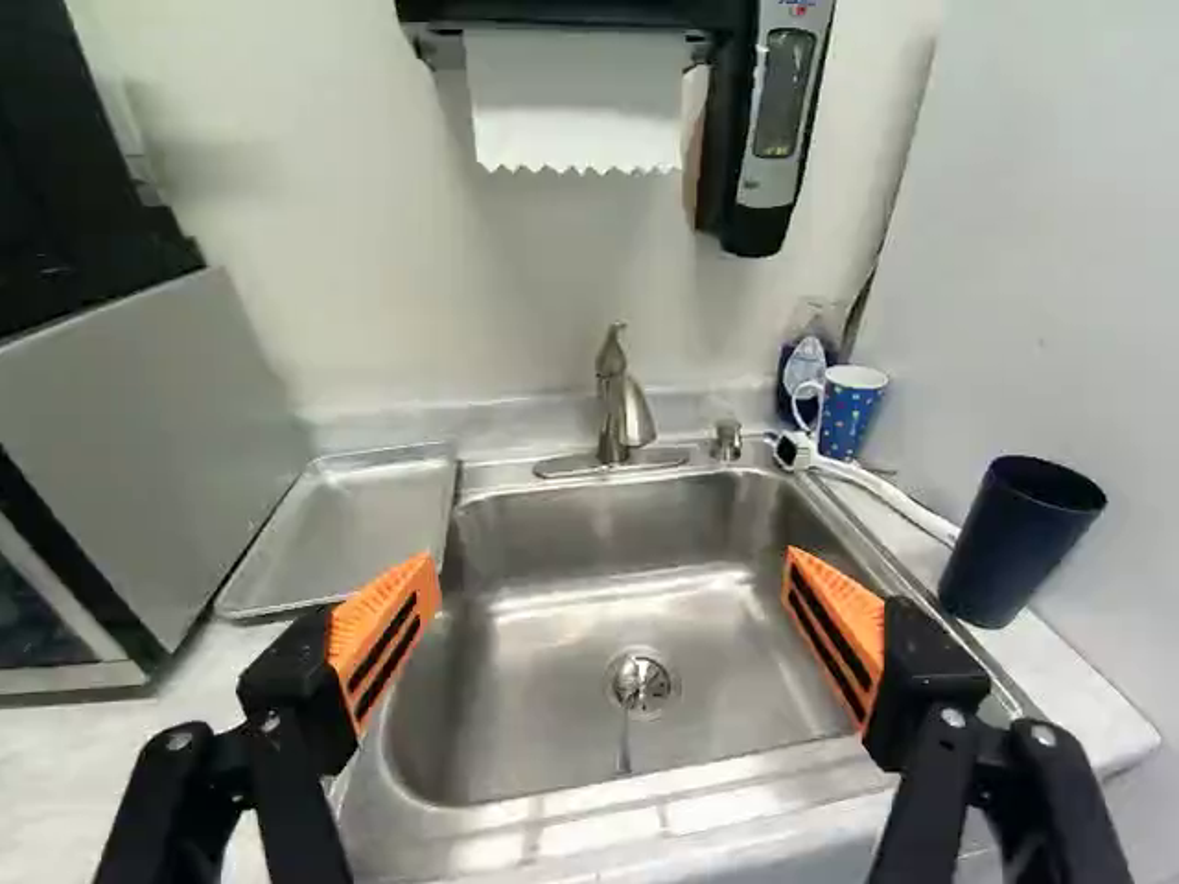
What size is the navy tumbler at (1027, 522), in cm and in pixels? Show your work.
True size ≈ 18.1 cm
Opposite edges: (976, 625), (1057, 464)
Apparent size = sqrt((1057 - 976)^2 + (625 - 464)^2) = 180 px
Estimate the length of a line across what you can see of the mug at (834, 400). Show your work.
True size ≈ 12.5 cm
Opposite edges: (818, 439), (850, 364)
Apparent size = sqrt((850 - 818)^2 + (439 - 364)^2) = 82 px
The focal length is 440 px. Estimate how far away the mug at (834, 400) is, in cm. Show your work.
Depth = focal length * true size / apparent size = 440 * 12.5 / 82 = 67.1 cm
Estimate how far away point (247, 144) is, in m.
0.50
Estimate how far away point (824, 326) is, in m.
0.72
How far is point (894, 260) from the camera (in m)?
0.64
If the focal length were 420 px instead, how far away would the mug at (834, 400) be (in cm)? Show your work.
Depth = focal length * true size / apparent size = 420 * 12.5 / 82 = 64.0 cm
